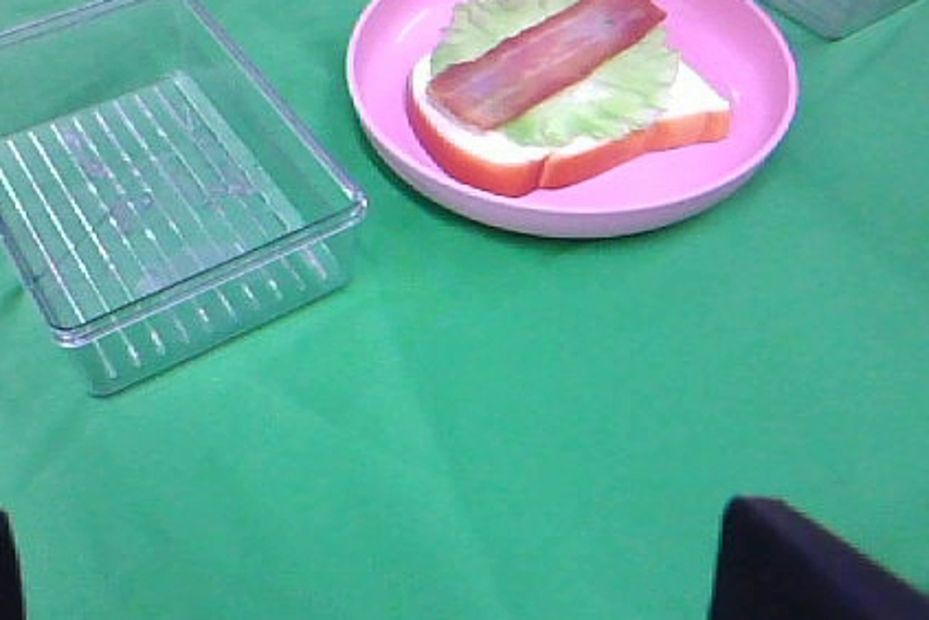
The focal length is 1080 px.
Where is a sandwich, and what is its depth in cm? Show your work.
Pixel: (550, 84)
Edges: (410, 126), (668, 46)
Size in pixels = √((668 - 410)² + (126 - 46)²) = 270 px
True size ≈ 13.0 cm
Depth = focal length × true size / size in pixels = 1080 × 13.0 / 270 = 52.0 cm
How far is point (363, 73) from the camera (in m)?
0.53
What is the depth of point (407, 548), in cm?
38.9
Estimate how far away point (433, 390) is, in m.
0.43
